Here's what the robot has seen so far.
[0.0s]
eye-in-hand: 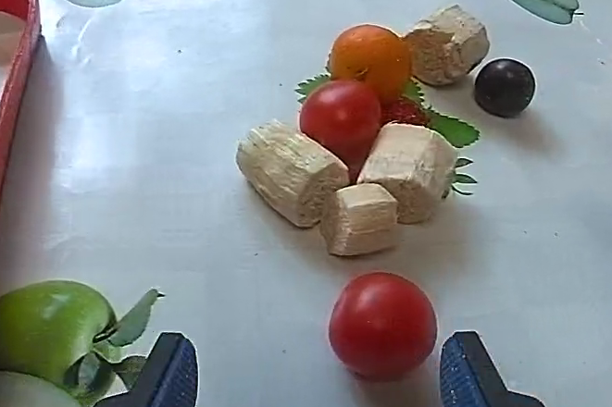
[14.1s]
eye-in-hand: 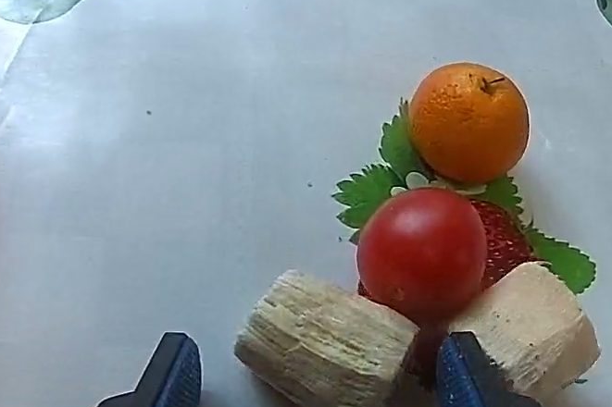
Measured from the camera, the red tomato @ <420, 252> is 12.5 cm away.
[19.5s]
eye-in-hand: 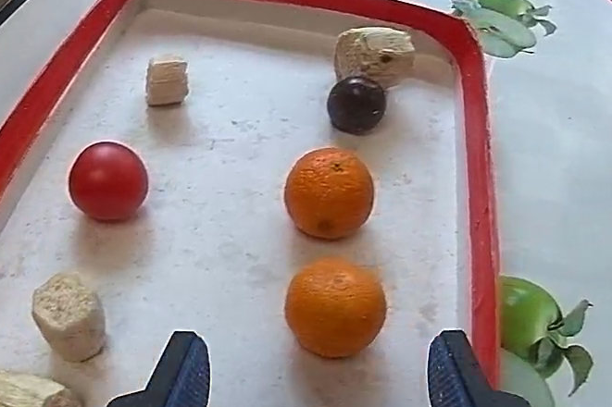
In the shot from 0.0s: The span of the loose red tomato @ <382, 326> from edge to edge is 3.3 cm.
